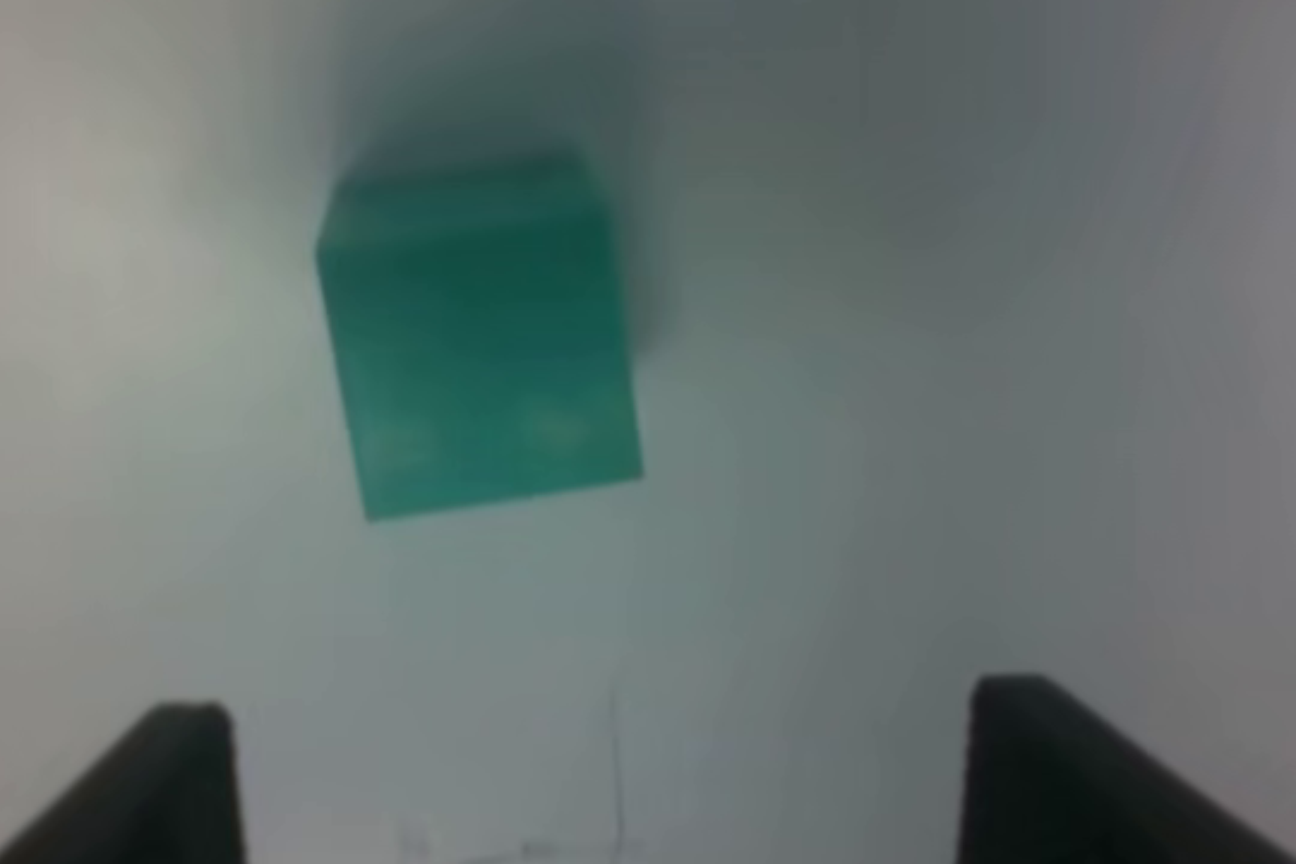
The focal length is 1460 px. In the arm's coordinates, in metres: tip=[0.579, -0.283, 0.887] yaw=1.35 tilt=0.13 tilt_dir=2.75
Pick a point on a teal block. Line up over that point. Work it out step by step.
Teal block: at (471, 289)
Spot straight below the gripper: (521, 447)
Error right in the picture ≈ -0.007 m
Error up in the picture ≈ 0.023 m
Picture right, in the arm's axes = (cos(yaw), sin(yaw)) = (cos(1.35), sin(1.35)) = (0.219, 0.976)
Picture up, in the arm's axes = (-sin(yaw), cos(yaw)) = (-0.976, 0.219)
Move = error right × picture right + error up × picture up = -0.007 × (0.219, 0.976) + 0.023 × (-0.976, 0.219) = (-0.024, -0.002) m
Target = tip + move = (0.579, -0.283) + (-0.024, -0.002) = (0.555, -0.285) m
Distance to move = √((-0.024)² + (-0.002)²) = 0.024 m
Lined up already (within 0.02 m)? 0.024 ≥ 0.02, so no
